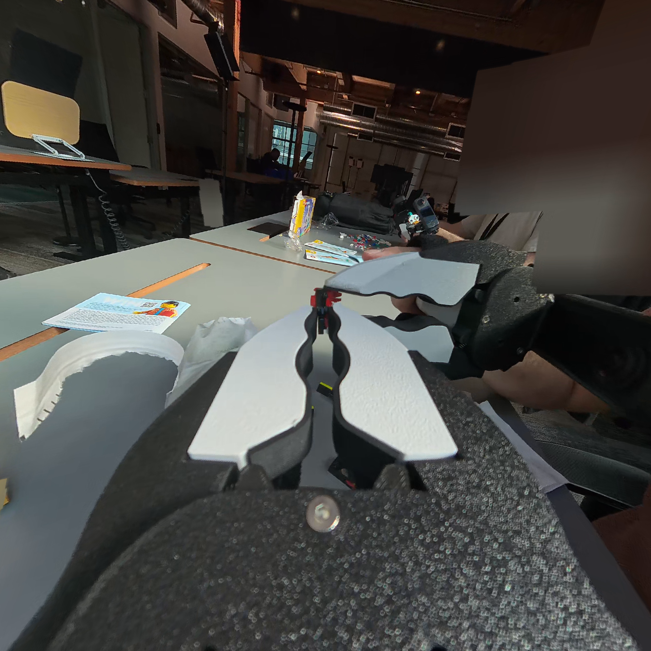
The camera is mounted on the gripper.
1. Can you tell how far the leaflet at (116, 313) is from the camera in centimetres?
38.0 cm
2. camera distance: the spot at pixel (58, 154) less than the torn white bag at (218, 338)?
No
3. Quick one: depth of the grey counter at (229, 285) in centimetres?
54.8 cm
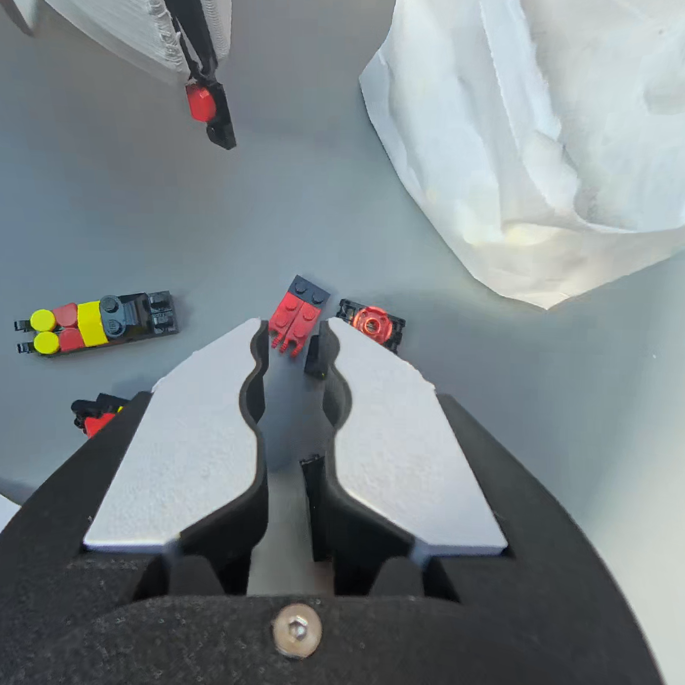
4. Can you tell how far the upright white paper bag at (540, 111) is from the camera in centimetres?
10.4 cm
5. camera distance: the spot at pixel (238, 69) less than the spot at pixel (223, 492)?
No
6. Quick one: depth of the spot at pixel (273, 576) in centimetres?
14.6 cm
